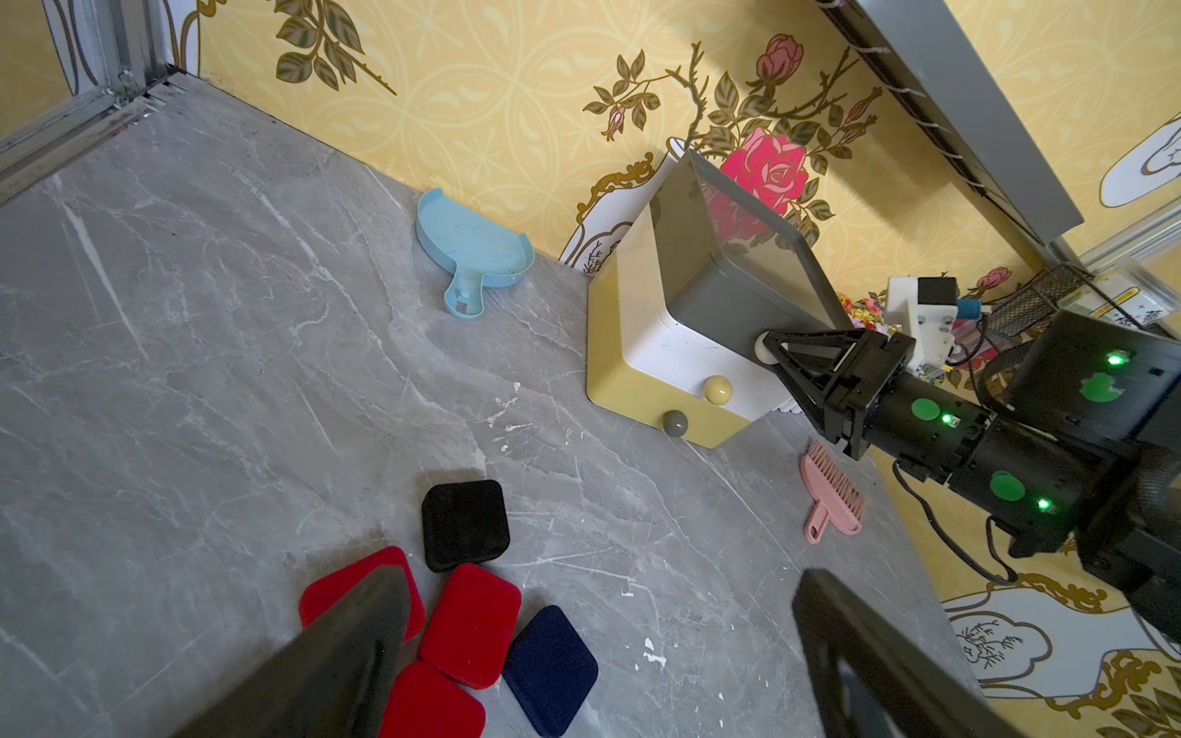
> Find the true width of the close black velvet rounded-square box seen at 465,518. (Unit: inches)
~2.4 in
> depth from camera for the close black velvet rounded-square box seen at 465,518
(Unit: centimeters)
~30.7 cm
